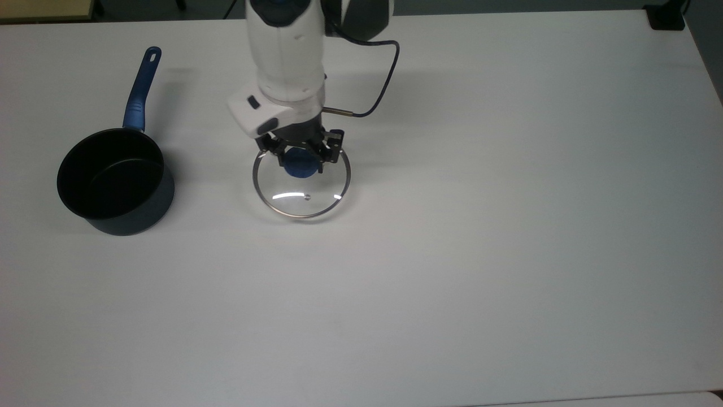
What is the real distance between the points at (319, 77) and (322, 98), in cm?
4.3
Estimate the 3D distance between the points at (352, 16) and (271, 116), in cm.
15.9
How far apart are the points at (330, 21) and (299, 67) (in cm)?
8.7
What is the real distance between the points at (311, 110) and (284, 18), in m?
0.152
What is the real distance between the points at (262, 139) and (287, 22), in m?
0.275
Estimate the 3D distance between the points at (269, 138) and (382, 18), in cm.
28.2
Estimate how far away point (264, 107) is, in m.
0.642
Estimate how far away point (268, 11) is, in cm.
53.0
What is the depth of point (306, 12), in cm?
53.6
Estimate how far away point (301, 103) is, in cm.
63.9
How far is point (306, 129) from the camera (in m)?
0.707
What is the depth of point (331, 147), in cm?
76.6
